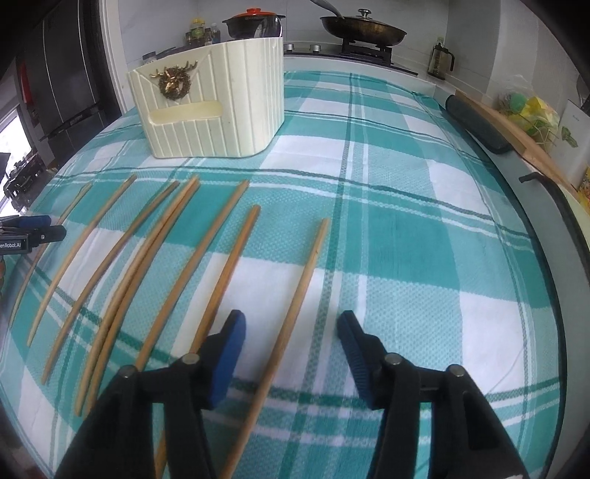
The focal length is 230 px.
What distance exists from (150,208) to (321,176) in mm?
157

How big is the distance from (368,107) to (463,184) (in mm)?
223

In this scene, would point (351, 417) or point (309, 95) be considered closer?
point (351, 417)

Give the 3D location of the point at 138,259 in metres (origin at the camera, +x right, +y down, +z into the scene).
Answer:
(-0.112, 0.004, 0.140)

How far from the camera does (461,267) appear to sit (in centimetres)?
13.7

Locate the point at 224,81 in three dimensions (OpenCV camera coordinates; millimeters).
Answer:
(-56, -146, 144)

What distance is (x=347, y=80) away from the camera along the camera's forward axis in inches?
17.18

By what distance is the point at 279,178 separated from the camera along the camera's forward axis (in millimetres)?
190

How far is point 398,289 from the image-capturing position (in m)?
0.130

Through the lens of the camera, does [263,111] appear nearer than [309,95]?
Yes

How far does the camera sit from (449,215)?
0.552 feet

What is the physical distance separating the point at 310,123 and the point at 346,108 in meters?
0.103

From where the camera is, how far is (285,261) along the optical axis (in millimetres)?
143

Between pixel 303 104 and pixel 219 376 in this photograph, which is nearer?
pixel 219 376

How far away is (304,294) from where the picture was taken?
0.129 m

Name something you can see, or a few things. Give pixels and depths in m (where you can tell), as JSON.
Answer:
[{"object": "teal-and-white checked cloth", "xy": [424, 240], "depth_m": 0.152}, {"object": "wok", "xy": [363, 27]}, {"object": "gold deer-and-wreath badge", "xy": [173, 83], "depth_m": 0.141}, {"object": "cream ribbed utensil holder", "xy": [214, 100], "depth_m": 0.160}, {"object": "red-lidded pot", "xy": [254, 22]}]

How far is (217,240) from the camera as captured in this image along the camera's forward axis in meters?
0.153

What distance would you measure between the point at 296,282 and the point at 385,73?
0.621 meters
